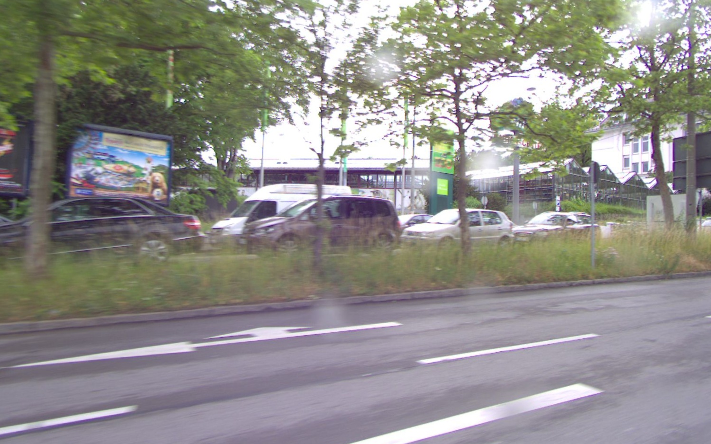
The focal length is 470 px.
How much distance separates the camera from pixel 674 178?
18.4 metres

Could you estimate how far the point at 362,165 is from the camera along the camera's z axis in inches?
2281

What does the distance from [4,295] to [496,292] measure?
346 inches

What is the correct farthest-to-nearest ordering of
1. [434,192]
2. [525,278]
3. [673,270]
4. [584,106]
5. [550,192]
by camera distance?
[550,192] → [434,192] → [584,106] → [673,270] → [525,278]

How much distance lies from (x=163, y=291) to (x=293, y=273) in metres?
2.55

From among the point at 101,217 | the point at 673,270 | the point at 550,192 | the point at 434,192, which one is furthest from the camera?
the point at 550,192

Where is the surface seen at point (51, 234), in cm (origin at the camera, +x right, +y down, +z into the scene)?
(-557, 22, 834)

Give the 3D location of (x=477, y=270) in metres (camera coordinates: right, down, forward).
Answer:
(2.84, 1.10, 11.04)

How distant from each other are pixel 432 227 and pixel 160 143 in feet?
40.2

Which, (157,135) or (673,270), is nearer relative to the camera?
(673,270)

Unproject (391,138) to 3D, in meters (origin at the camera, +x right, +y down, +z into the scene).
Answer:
(1.00, -2.23, 12.98)

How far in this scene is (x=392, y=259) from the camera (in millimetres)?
10261

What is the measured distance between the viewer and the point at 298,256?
9.73 meters

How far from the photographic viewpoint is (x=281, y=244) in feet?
33.3

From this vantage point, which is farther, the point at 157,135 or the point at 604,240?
the point at 157,135

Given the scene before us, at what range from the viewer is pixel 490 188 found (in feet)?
141

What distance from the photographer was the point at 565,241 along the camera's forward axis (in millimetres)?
14598

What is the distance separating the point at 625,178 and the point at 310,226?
54.6 meters

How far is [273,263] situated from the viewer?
917 cm

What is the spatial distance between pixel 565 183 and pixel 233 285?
4787 cm

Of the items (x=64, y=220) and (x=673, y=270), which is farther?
(x=673, y=270)

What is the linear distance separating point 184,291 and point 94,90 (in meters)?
12.8

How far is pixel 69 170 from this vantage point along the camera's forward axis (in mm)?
17138
